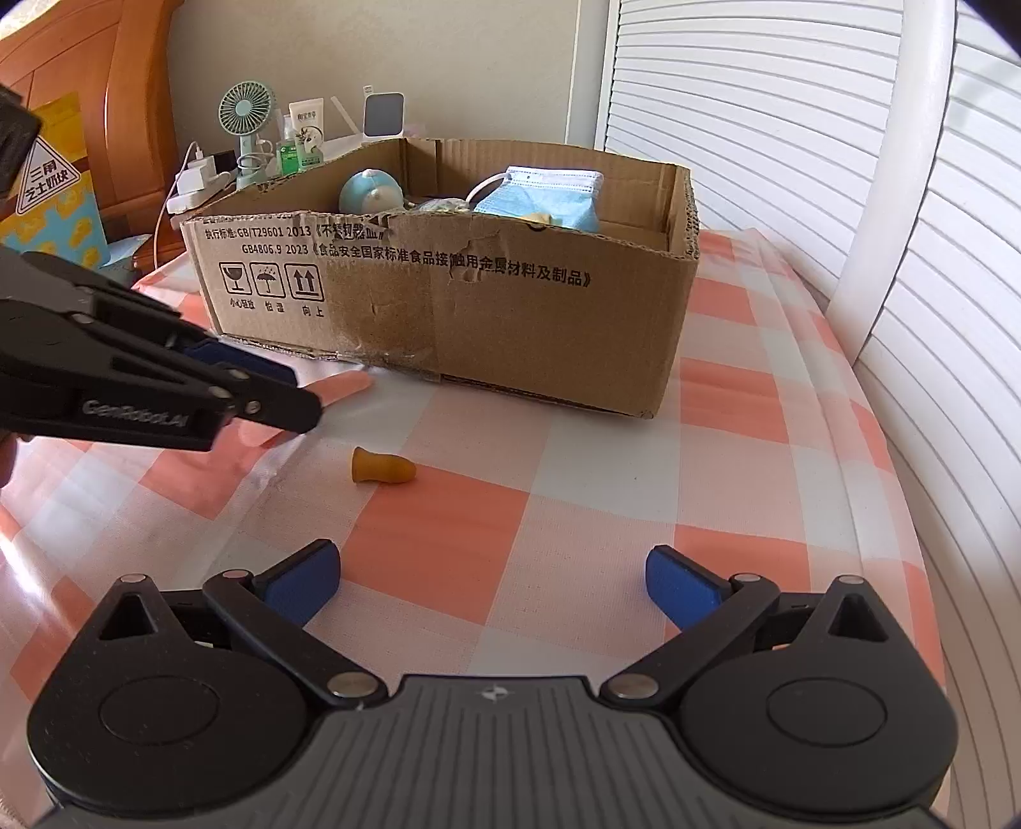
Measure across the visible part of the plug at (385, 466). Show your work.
True size ~ 2.6 cm
Edges: (349, 465), (416, 467)
Apparent size = sqrt((416 - 349)**2 + (467 - 465)**2) = 67 px
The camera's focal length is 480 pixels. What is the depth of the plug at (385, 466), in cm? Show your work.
Distance = focal length * true size / apparent size = 480 * 2.6 / 67 = 18.6 cm
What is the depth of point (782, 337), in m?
0.26
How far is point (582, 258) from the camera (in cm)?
15.6
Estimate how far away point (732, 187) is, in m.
0.47
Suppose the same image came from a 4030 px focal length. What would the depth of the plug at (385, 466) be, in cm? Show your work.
Distance = focal length * true size / apparent size = 4030 * 2.6 / 67 = 156.4 cm
